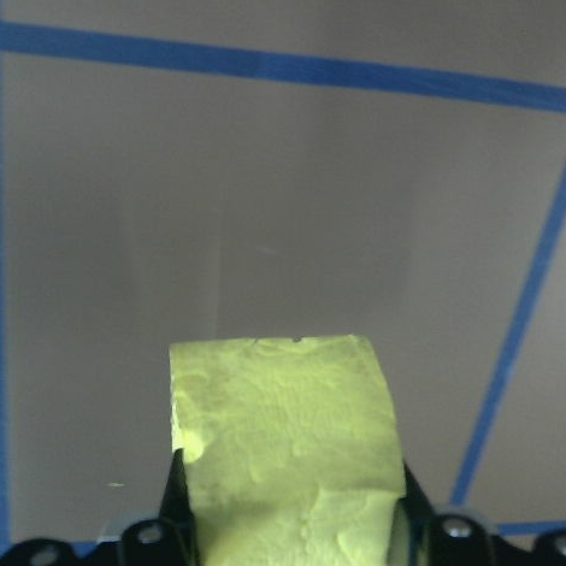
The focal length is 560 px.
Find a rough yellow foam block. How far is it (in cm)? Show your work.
Position in the image: (287, 434)
Edge pixels: (184, 456), (399, 449)
Apparent size = sqrt((399 - 184)^2 + (456 - 449)^2) = 215 px
Actual size ≈ 5.2 cm
Distance = focal length * actual size / apparent size = 560 * 5.2 / 215 = 13.5 cm
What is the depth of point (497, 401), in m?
0.29
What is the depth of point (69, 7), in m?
0.19
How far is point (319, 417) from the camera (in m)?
0.14
